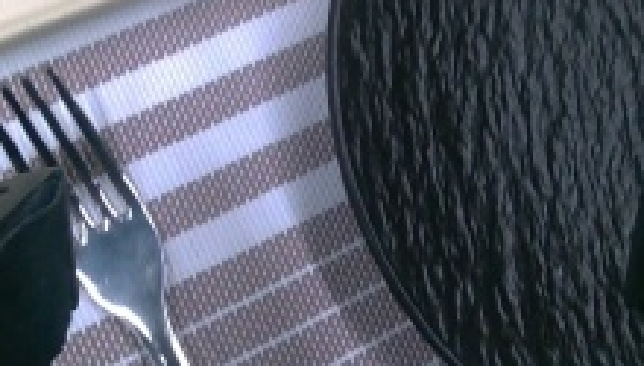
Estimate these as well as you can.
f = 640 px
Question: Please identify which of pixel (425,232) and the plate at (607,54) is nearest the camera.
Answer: Pixel (425,232).

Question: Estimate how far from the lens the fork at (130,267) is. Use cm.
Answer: 16.2 cm.

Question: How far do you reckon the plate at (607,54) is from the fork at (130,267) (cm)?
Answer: 14.6 cm.

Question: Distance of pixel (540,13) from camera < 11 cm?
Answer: No.

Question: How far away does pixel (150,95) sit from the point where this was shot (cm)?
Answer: 16.9 cm.

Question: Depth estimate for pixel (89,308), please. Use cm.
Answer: 16.0 cm.

